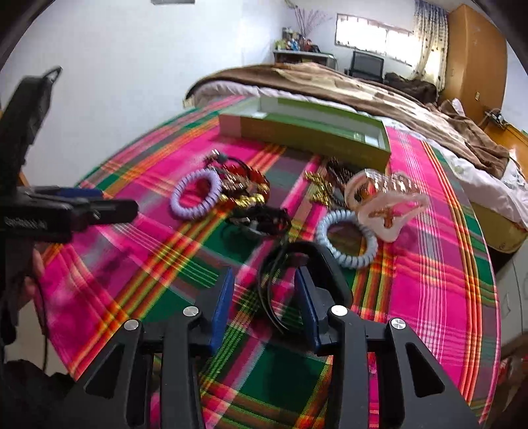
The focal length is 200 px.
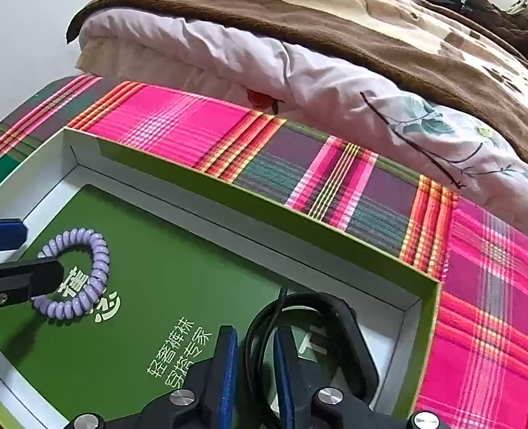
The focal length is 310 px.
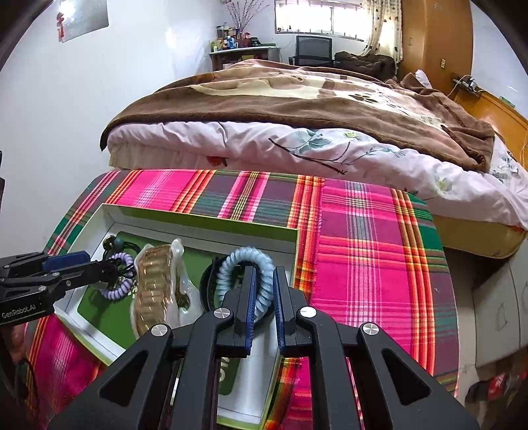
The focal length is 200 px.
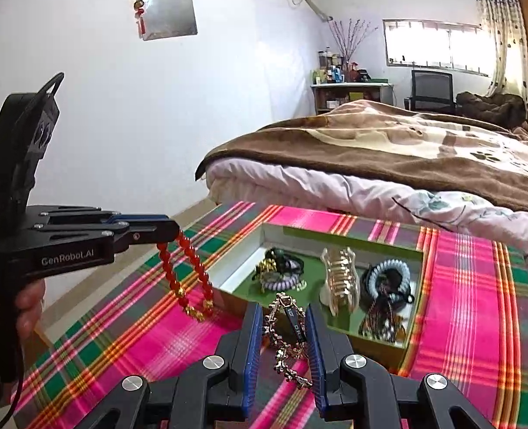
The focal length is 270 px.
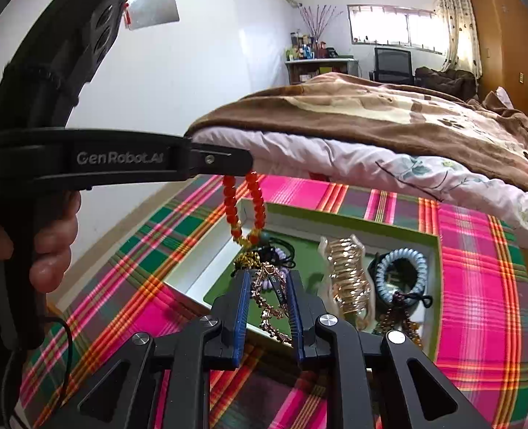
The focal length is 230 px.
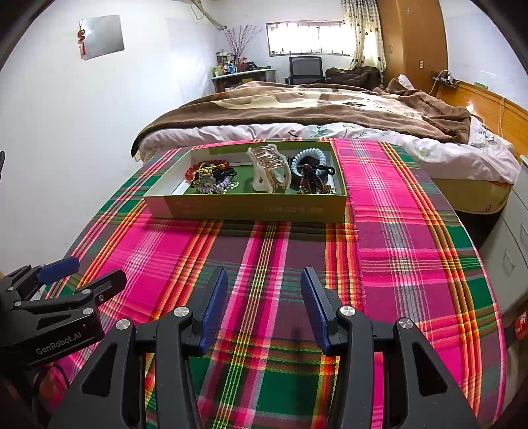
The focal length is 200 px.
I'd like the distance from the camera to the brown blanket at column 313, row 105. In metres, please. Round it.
0.83 m

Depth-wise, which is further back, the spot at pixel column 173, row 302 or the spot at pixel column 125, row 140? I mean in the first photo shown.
The spot at pixel column 125, row 140

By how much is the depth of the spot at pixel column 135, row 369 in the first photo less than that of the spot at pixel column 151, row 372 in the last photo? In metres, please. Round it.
0.06 m

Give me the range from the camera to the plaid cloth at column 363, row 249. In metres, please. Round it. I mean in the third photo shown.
0.18 m

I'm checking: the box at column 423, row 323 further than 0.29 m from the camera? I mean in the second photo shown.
No

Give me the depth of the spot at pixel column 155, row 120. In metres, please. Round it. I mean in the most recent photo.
0.77 m

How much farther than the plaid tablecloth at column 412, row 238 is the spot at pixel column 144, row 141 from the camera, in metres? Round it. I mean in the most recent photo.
0.57 m

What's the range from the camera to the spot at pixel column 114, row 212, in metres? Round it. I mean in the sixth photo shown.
0.28 m

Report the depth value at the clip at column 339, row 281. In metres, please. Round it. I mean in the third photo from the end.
0.25 m

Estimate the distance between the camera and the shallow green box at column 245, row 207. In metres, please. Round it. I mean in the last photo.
0.21 m

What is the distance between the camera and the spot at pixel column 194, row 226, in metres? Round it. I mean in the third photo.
0.18 m

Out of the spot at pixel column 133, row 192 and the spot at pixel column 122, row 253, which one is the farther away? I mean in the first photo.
The spot at pixel column 133, row 192

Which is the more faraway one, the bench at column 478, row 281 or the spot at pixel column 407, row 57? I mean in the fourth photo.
The spot at pixel column 407, row 57

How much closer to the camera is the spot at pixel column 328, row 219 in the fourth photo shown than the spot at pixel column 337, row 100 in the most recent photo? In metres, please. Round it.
0.57 m

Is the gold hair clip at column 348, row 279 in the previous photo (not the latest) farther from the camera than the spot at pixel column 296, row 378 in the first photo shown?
Yes

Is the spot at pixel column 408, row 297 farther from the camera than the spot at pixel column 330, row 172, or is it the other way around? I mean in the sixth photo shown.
The spot at pixel column 330, row 172

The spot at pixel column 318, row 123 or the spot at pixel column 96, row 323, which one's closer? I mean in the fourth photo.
The spot at pixel column 96, row 323

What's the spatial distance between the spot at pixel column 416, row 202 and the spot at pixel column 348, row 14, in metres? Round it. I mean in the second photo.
0.67 m

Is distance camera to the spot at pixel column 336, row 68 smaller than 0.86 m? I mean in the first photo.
No

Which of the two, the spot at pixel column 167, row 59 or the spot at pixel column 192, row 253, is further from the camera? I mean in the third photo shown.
The spot at pixel column 167, row 59

